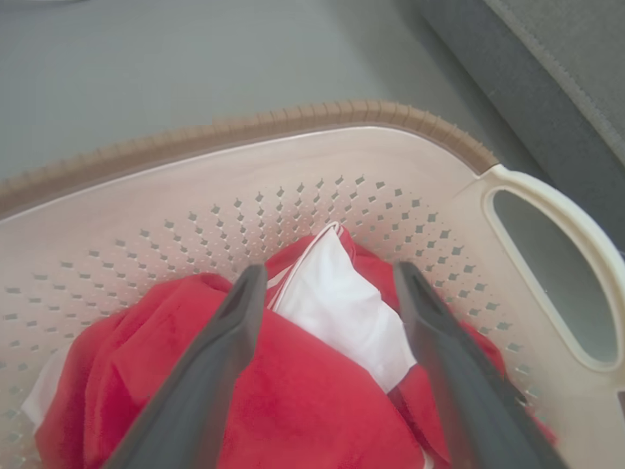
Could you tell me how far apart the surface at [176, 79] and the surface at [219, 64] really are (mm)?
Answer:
49mm
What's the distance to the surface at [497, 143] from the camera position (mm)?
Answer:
339mm
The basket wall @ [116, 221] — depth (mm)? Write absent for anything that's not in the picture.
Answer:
166mm
